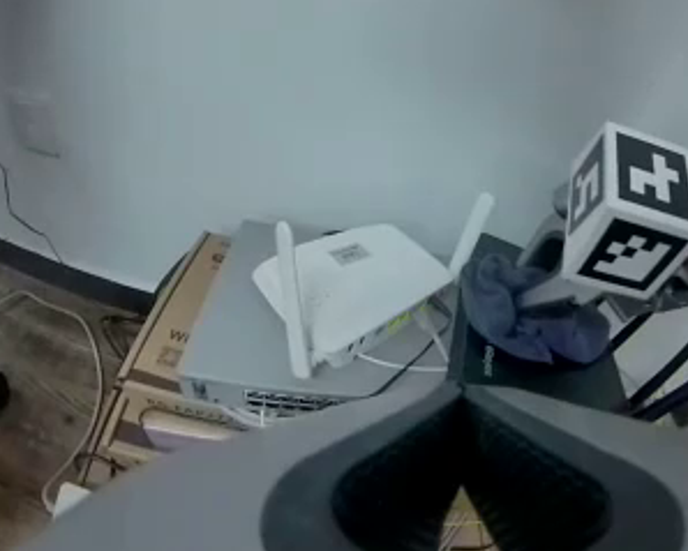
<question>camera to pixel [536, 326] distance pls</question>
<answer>28.3 cm</answer>
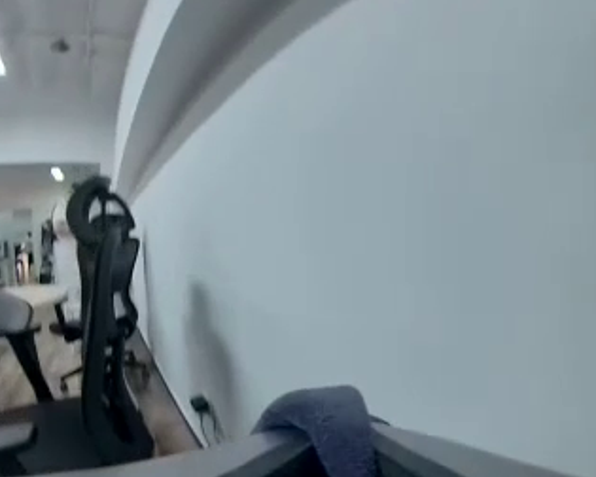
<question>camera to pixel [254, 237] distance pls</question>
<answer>58.2 cm</answer>
